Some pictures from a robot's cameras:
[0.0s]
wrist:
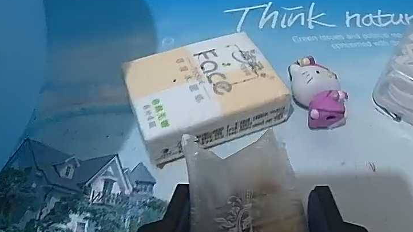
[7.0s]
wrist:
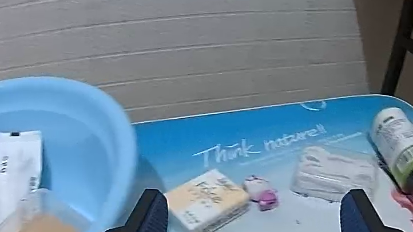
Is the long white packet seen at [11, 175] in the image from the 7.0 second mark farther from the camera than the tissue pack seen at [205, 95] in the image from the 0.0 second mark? yes
